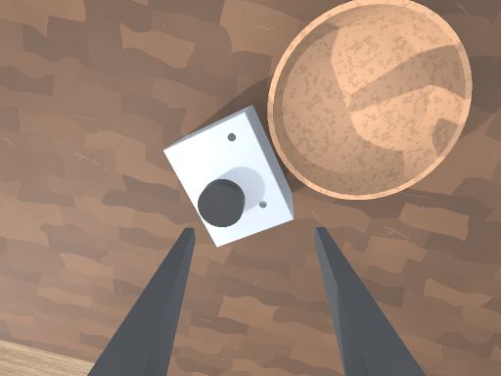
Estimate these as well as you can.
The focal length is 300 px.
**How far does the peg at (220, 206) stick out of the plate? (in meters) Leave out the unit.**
0.011

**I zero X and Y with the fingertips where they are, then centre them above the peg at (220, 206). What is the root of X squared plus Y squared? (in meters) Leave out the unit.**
0.023

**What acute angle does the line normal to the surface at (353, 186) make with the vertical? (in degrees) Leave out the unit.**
83

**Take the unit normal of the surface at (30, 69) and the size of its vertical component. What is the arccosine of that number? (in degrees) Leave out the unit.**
0

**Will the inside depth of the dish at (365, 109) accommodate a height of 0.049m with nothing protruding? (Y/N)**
N

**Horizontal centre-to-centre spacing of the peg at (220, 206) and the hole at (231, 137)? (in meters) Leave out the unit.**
0.040

